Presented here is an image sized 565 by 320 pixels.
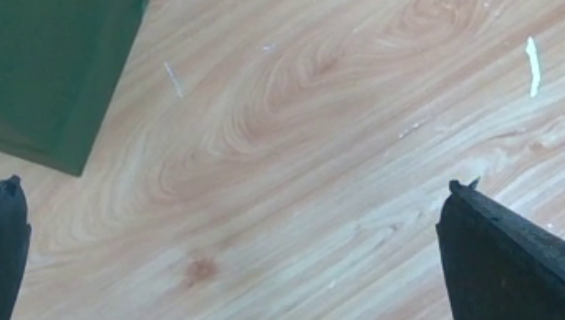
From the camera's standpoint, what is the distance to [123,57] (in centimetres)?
38.2

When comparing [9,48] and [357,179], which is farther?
[357,179]

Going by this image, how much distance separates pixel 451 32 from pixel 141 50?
17.2 cm

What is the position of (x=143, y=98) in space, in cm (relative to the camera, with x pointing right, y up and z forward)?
(-7.7, 3.4, 38.8)

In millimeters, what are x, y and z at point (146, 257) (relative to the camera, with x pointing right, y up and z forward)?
(-70, -50, 368)

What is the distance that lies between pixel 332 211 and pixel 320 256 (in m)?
0.024

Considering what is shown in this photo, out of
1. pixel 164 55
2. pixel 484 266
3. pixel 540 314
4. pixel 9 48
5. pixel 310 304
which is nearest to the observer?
pixel 540 314

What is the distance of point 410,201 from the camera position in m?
0.377

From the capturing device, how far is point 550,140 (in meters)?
0.385

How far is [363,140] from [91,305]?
0.164 m

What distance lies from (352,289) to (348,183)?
5.4cm

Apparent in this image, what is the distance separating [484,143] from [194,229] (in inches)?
6.25

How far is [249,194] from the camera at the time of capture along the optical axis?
0.377 metres

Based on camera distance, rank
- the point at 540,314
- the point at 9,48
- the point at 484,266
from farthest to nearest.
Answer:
the point at 9,48 > the point at 484,266 > the point at 540,314

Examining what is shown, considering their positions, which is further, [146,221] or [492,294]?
[146,221]

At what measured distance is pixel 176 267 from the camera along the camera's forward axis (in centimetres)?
36.8

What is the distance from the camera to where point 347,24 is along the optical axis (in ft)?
1.309

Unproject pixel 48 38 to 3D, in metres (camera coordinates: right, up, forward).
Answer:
(-0.095, 0.049, 0.282)

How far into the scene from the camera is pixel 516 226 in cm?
11.9

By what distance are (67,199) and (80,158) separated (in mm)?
24

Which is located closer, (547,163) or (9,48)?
(9,48)

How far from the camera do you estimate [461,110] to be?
1.273 feet

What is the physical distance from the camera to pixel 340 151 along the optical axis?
1.254 feet
